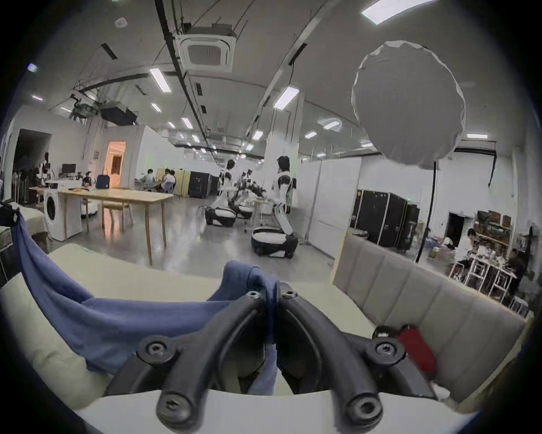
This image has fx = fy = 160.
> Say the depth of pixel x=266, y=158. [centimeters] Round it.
548 centimeters
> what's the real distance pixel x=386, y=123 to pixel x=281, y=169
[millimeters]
1690 millimeters
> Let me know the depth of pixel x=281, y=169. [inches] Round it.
92 inches
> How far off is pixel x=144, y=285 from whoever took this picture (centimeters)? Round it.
57 centimeters
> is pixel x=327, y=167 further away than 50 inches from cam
yep
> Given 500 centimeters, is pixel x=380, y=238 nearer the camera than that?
yep
